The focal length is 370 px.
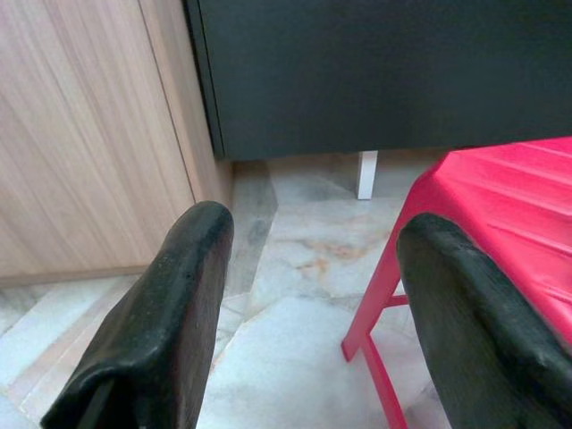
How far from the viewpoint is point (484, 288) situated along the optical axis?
66 mm

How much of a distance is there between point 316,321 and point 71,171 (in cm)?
51.2

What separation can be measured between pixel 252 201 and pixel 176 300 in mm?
956

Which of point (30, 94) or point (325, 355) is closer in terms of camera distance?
point (30, 94)

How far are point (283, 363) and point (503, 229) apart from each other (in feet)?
1.623

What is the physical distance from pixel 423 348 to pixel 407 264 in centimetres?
2.2

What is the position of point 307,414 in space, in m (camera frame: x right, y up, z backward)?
(0.030, -0.331, -0.596)

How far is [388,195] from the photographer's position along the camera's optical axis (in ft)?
3.323

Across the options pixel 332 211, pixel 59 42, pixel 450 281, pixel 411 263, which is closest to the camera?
pixel 450 281

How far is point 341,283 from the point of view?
31.09 inches

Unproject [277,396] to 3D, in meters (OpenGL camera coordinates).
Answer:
(-0.020, -0.313, -0.620)

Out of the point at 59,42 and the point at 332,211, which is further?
the point at 332,211

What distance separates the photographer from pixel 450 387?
0.076 metres

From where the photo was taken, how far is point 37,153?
54.1 cm

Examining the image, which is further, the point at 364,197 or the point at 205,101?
the point at 364,197

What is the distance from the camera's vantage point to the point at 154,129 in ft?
1.735

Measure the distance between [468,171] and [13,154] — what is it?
0.618 m

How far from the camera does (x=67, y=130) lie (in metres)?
0.520

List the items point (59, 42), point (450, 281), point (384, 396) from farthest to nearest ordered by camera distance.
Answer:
1. point (384, 396)
2. point (59, 42)
3. point (450, 281)

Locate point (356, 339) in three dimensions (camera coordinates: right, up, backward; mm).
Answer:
(113, -210, -608)

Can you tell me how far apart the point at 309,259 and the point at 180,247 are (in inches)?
30.58

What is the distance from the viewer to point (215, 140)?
2.423 ft

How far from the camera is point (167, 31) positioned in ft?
1.616
